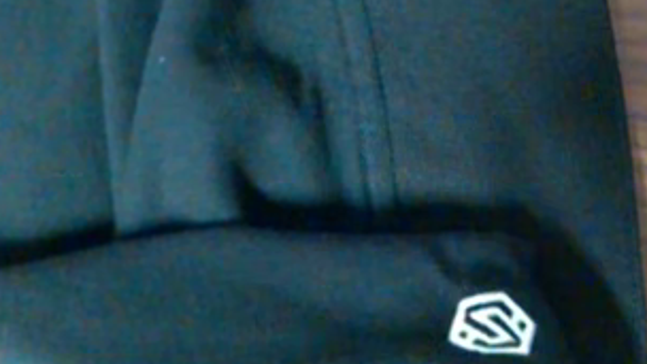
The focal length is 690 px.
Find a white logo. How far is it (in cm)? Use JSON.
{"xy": [494, 328], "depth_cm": 16.1}
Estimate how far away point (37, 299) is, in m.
0.191
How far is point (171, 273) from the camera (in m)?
0.185
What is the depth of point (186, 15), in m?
0.184
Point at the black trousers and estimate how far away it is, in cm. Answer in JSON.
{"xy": [154, 109], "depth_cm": 18.7}
